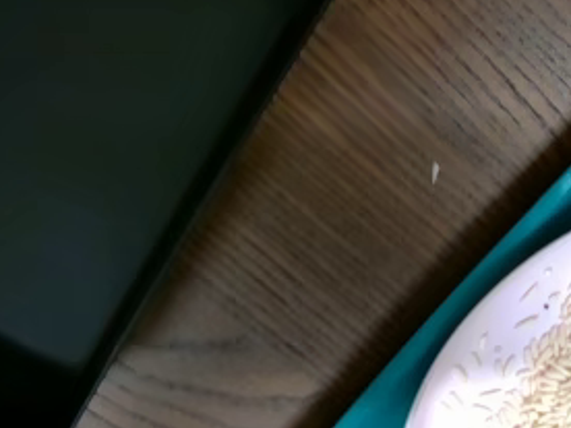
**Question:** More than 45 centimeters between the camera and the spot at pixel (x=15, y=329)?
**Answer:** No

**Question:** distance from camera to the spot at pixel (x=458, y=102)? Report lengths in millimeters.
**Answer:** 182 millimeters from the camera.

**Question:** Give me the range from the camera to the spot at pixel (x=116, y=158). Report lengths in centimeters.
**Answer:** Maybe 20.0 centimeters.

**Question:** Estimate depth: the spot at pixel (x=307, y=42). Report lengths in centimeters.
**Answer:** It's about 18.5 centimeters away.

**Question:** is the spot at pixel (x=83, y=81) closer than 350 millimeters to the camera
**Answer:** Yes

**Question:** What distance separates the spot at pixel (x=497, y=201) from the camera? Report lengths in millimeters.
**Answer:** I'd say 186 millimeters.

